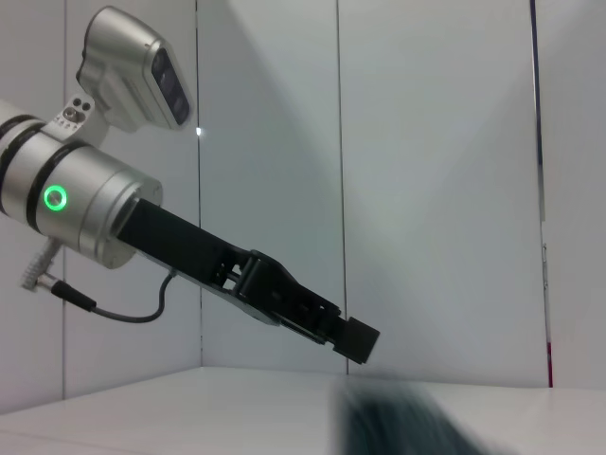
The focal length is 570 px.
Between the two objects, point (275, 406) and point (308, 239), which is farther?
point (308, 239)

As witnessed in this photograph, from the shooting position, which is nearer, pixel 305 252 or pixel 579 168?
pixel 579 168

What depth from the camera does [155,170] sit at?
4.087ft

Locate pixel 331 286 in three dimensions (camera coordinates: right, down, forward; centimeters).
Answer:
(4.8, 12.1, 120.9)

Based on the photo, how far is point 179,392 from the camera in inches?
41.83

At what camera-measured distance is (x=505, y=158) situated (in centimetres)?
107.3

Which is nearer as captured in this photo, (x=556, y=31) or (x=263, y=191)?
(x=556, y=31)

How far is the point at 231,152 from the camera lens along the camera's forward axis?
1.345 m

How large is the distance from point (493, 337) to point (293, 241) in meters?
0.457

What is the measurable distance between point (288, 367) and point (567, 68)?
80.4 centimetres

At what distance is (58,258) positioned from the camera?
40.49 inches

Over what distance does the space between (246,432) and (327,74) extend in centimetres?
78.1

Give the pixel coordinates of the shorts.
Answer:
(408, 422)

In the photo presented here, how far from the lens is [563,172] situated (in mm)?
1036

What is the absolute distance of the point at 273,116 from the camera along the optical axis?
1303mm

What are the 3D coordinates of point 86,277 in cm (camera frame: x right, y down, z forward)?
(-41.5, 8.9, 107.7)

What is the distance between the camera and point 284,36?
1308 millimetres

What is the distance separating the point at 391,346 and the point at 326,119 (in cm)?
49.7
